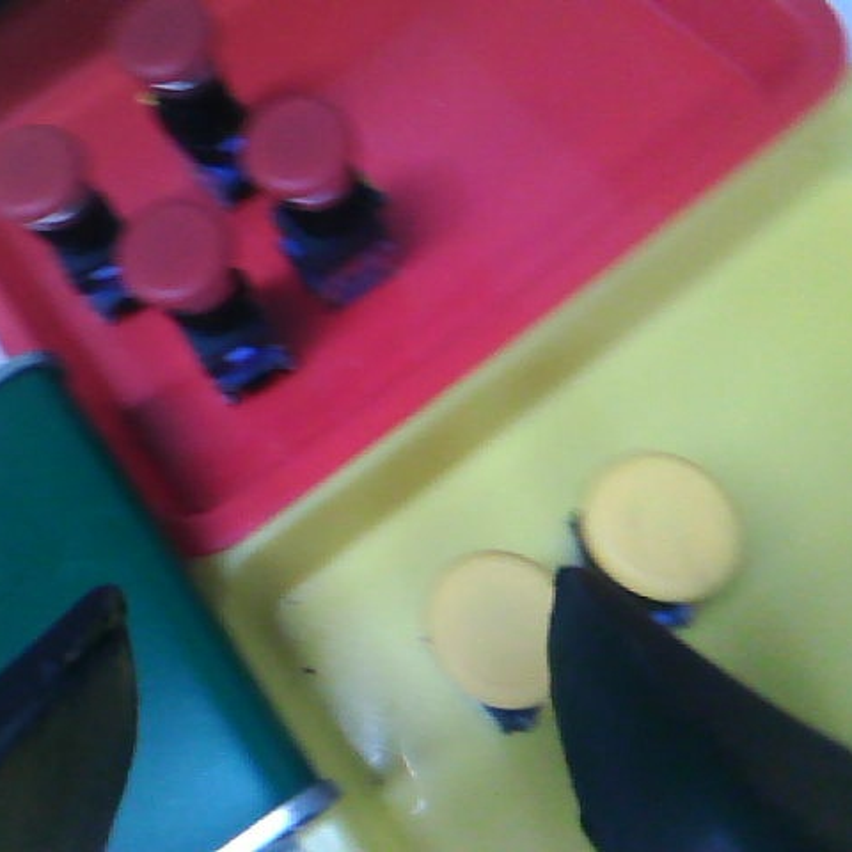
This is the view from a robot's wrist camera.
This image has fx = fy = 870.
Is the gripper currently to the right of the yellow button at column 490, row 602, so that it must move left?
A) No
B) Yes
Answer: A
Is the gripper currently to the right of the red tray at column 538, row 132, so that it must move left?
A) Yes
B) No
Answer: B
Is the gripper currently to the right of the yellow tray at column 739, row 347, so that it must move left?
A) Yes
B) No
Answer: B
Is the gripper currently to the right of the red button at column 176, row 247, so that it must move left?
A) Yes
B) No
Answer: A
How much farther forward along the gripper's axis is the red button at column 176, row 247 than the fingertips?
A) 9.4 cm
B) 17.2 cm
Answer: B
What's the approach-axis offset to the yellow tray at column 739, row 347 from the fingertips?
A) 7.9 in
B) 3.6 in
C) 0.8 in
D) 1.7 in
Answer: A
